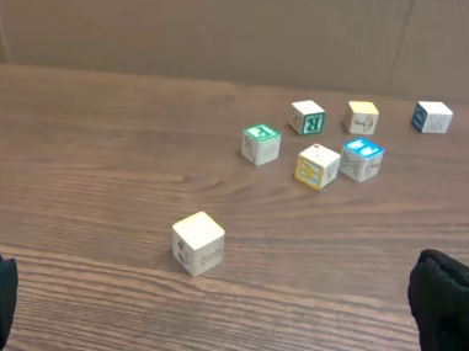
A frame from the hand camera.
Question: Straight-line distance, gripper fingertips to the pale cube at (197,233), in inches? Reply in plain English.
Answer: The distance from the fingertips to the pale cube at (197,233) is 8.1 in.

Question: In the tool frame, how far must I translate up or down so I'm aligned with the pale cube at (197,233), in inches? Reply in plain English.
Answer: The TCP, moving up or down in gripper coordinates to center on the pale cube at (197,233), needs to go 5.0 in down.

